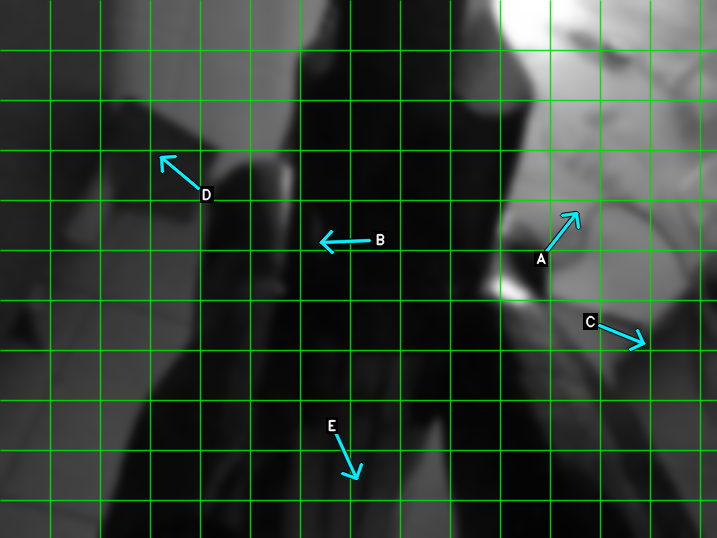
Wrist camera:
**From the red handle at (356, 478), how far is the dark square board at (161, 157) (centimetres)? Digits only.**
87.4

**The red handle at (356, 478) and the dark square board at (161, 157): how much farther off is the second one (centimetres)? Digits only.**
80.6

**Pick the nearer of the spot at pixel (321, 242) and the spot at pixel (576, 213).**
spot at pixel (321, 242)

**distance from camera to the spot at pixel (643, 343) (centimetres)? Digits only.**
102.5

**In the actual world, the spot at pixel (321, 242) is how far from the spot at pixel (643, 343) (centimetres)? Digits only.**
105.8

